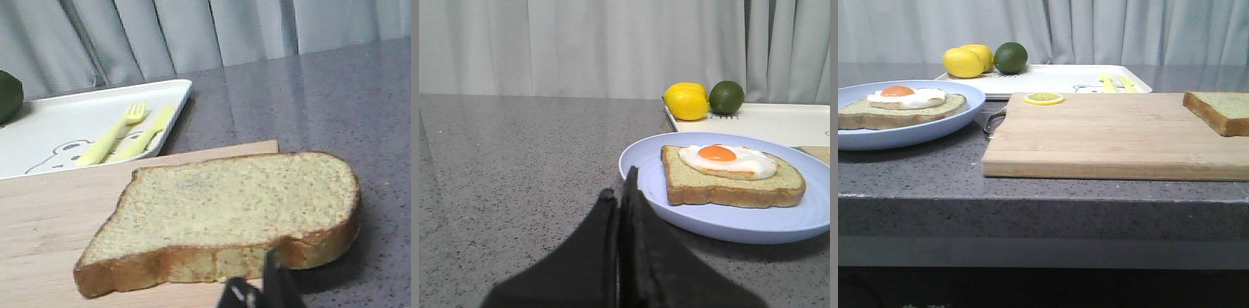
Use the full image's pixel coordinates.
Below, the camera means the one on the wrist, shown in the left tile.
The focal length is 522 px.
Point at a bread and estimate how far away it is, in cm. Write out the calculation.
Position in the image: (233, 209)
Edge pixels: (94, 235), (359, 203)
Apparent size = √((359 - 94)² + (235 - 203)²) = 267 px
Physical size ≈ 14.1 cm
Distance from the camera = focal length · physical size / apparent size = 522 · 14.1 / 267 = 27.6 cm
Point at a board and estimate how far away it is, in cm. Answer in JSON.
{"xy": [10, 301], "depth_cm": 27.0}
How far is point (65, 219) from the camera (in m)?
0.346
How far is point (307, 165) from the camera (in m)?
0.314
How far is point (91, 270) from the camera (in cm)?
25.5
